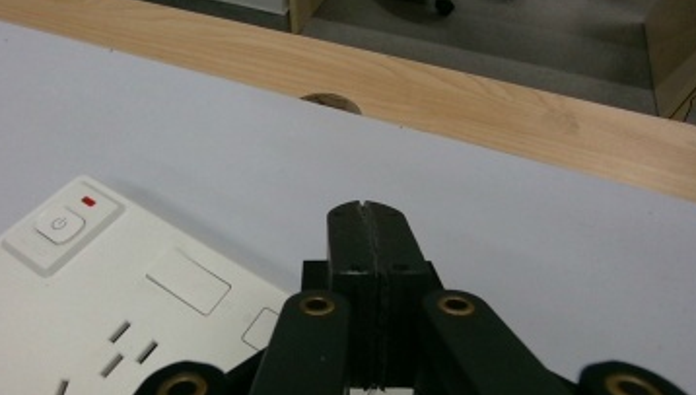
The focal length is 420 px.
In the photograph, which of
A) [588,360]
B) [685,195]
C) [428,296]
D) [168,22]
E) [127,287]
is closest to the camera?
[428,296]

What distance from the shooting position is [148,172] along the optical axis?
0.692ft

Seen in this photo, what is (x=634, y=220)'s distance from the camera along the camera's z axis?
0.210 metres

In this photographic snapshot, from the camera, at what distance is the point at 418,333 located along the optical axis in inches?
2.88

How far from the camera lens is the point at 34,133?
0.736 feet

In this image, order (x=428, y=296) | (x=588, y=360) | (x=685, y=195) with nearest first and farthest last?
(x=428, y=296) → (x=588, y=360) → (x=685, y=195)

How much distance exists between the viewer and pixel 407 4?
5.486 ft

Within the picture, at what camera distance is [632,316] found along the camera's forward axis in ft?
0.582

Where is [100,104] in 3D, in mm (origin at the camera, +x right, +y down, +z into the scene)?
(-146, -55, 242)

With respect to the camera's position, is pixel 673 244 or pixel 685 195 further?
pixel 685 195

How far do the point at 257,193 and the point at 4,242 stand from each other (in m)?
0.103

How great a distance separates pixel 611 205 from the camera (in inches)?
8.48

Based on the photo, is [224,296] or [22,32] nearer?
[224,296]

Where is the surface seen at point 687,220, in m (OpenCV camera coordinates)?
(0.164, 0.012, 0.212)

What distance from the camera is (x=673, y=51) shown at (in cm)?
137.6

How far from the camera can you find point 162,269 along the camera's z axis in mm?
149

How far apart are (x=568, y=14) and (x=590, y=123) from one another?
1696 mm

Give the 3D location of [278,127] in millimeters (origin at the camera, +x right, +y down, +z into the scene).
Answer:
(-39, -39, 238)

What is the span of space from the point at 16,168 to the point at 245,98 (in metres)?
0.126

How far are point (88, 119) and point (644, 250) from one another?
0.294 meters

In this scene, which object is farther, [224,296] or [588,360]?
[588,360]

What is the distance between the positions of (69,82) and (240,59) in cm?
11.5

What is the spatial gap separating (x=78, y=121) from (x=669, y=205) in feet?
1.038
